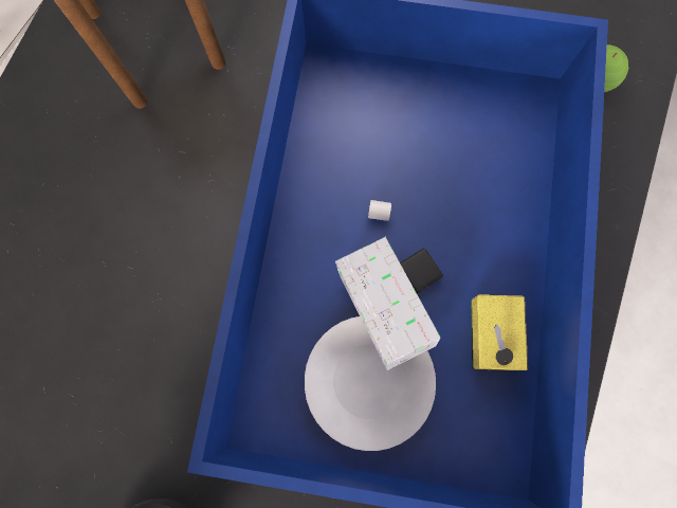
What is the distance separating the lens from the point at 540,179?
0.74 metres

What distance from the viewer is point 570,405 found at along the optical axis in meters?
0.57

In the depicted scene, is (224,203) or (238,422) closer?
(238,422)

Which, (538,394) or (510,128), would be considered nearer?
(538,394)

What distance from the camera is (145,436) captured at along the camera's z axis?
671 mm

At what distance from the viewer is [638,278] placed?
1542 mm

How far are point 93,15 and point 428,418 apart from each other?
752 mm

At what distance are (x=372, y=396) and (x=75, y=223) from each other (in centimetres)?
46.5

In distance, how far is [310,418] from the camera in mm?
671

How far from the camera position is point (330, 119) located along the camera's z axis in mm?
765

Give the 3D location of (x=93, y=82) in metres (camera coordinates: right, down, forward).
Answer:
(-0.359, -0.252, 0.785)

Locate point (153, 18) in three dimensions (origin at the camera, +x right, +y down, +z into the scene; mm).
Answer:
(-279, -356, 808)

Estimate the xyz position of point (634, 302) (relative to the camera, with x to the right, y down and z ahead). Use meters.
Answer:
(0.844, 0.137, 1.526)

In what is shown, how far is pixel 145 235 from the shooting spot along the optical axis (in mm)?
731

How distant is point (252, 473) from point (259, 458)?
78 millimetres

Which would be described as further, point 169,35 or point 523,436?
point 169,35

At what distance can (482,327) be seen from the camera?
65.7 cm

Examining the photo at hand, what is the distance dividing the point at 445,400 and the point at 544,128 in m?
0.40

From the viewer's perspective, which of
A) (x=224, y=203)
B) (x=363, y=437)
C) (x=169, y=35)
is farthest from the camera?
(x=169, y=35)

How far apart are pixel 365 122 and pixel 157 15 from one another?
0.36m

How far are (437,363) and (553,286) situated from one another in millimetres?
176

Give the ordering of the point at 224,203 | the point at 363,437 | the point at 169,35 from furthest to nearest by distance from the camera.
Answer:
the point at 169,35, the point at 224,203, the point at 363,437

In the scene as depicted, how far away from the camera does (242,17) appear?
0.81 metres
